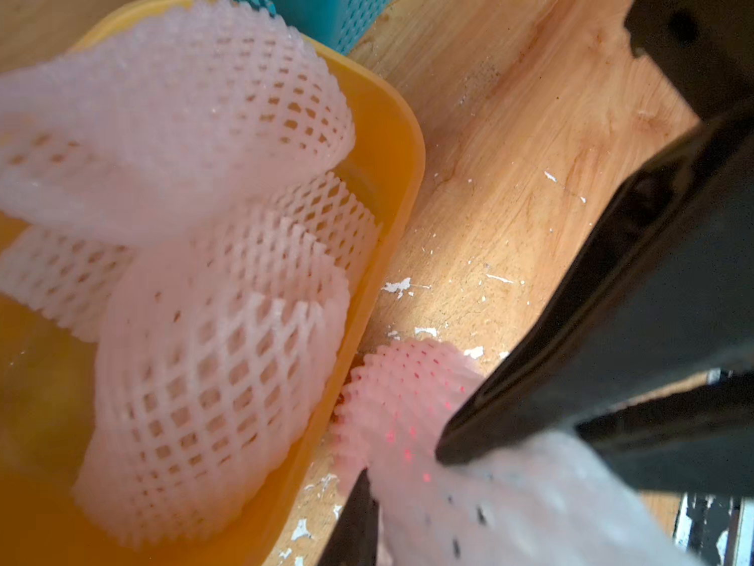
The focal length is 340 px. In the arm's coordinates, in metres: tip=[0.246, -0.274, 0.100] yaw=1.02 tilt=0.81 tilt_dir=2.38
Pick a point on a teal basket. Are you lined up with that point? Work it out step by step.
Teal basket: pixel (336, 21)
Where the gripper would land if lowered vertically: (375, 449)
Gap right in the picture: about -0.035 m
Gap up in the picture: about 0.224 m
Picture right, in the arm's axes = (cos(yaw), sin(yaw)) = (cos(1.02), sin(1.02)) = (0.523, 0.852)
Picture up, in the arm's axes = (-sin(yaw), cos(yaw)) = (-0.852, 0.523)
Move = gap right * picture right + gap up * picture up = -0.035 * (0.523, 0.852) + 0.224 * (-0.852, 0.523) = (-0.209, 0.087) m
New position = tip + move = (0.246, -0.274) + (-0.209, 0.087) = (0.037, -0.187) m
Distance to move = sqrt((-0.209)^2 + 0.087^2) = 0.226 m
Lined up (within 0.02 m)? 0.226 >= 0.02, so no
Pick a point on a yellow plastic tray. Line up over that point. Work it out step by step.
Yellow plastic tray: pixel (35, 362)
Where the gripper would land if lowered vertically: (375, 449)
Gap right in the picture: about -0.152 m
Gap up in the picture: about 0.038 m
Picture right, in the arm's axes = (cos(yaw), sin(yaw)) = (cos(1.02), sin(1.02)) = (0.523, 0.852)
Picture up, in the arm's axes = (-sin(yaw), cos(yaw)) = (-0.852, 0.523)
Move = gap right * picture right + gap up * picture up = -0.152 * (0.523, 0.852) + 0.038 * (-0.852, 0.523) = (-0.112, -0.110) m
New position = tip + move = (0.246, -0.274) + (-0.112, -0.110) = (0.134, -0.384) m
Distance to move = sqrt((-0.112)^2 + (-0.110)^2) = 0.157 m
Lined up before the move (within 0.02 m)? 0.157 >= 0.02, so no
